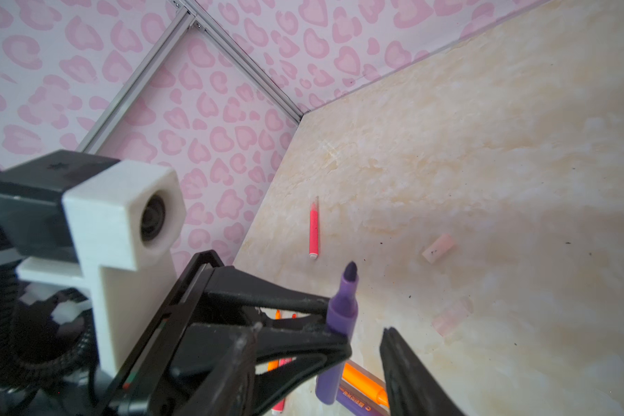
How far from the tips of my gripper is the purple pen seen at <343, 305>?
0.8 inches
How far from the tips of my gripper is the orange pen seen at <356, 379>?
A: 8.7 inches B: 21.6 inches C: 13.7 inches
A
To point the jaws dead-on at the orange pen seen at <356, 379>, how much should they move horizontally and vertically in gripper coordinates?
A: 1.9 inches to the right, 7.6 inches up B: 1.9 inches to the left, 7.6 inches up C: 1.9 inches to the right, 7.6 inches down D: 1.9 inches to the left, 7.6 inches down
C
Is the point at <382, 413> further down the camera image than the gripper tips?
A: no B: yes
B
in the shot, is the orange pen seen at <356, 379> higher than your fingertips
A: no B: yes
A
